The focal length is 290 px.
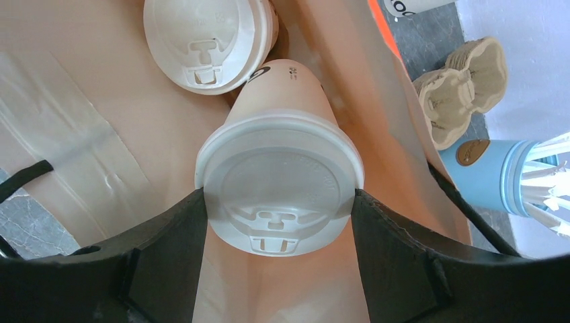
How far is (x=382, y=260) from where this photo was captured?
0.10 m

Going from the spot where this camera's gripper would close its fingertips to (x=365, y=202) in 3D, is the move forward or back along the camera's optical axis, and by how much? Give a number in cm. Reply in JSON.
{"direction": "back", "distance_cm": 2.7}

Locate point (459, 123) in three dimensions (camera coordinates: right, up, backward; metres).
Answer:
(0.266, 0.059, -0.437)

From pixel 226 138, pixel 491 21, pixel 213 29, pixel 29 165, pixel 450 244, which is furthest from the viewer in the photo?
pixel 491 21

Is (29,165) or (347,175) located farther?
(29,165)

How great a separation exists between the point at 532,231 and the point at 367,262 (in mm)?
769

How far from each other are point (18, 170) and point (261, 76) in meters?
0.24

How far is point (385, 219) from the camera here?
0.331 feet

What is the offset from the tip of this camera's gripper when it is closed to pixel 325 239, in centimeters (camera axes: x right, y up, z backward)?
(2.5, -2.6, -1.0)

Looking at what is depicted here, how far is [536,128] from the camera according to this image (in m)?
0.55

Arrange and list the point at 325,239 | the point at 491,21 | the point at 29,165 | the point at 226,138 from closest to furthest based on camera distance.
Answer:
the point at 226,138 < the point at 325,239 < the point at 29,165 < the point at 491,21

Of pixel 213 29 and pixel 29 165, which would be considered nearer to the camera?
pixel 213 29

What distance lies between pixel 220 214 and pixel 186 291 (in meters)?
0.05

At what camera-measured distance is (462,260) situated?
0.06 meters

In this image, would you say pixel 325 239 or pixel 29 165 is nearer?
pixel 325 239

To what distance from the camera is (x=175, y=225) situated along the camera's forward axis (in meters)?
0.10

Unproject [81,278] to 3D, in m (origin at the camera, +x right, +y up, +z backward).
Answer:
(-0.037, -0.021, -0.052)

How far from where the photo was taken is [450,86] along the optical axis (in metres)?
0.43

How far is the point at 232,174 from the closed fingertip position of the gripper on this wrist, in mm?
28

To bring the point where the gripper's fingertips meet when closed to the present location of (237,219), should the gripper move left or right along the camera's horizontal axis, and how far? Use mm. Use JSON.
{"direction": "left", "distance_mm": 22}

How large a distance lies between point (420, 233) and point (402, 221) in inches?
0.41

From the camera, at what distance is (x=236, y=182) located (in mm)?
138

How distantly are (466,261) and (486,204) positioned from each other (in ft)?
1.45

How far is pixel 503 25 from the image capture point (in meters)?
0.49

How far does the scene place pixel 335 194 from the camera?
0.14 meters

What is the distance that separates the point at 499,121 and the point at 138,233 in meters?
0.71

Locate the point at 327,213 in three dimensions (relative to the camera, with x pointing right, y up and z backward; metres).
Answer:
(0.023, -0.026, -0.149)
